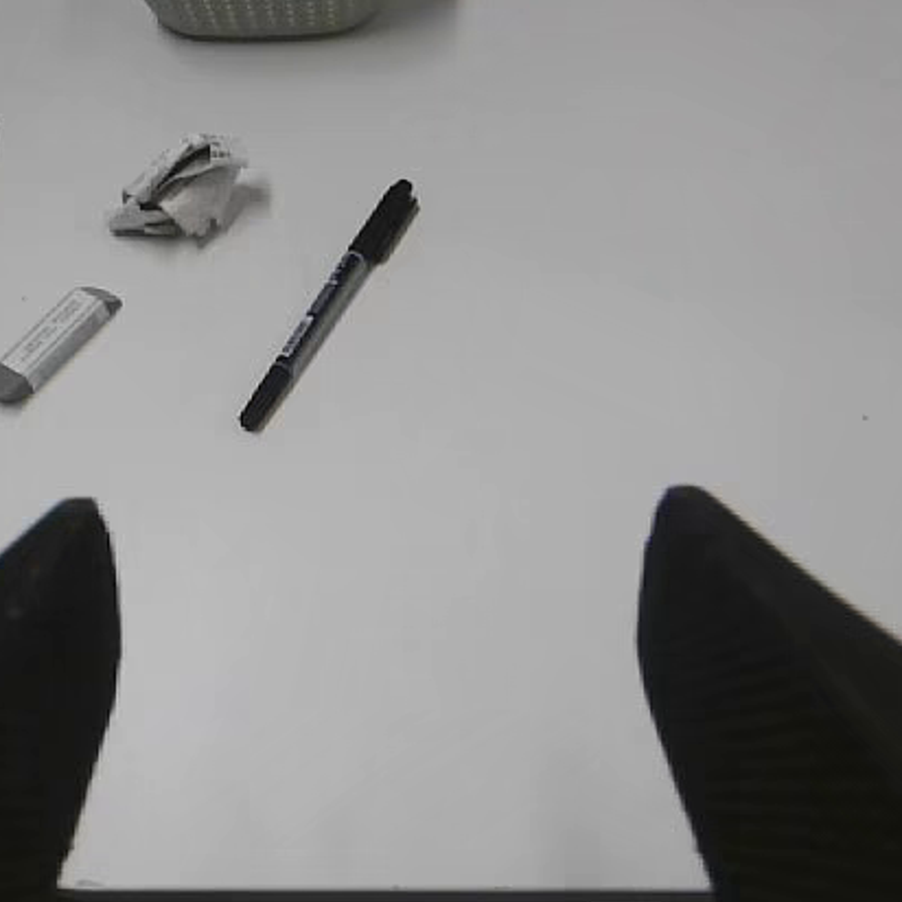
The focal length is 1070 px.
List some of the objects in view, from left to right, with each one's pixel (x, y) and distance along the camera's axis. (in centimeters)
- crumpled paper: [189, 189]; 44.9 cm
- black marker pen: [375, 241]; 44.9 cm

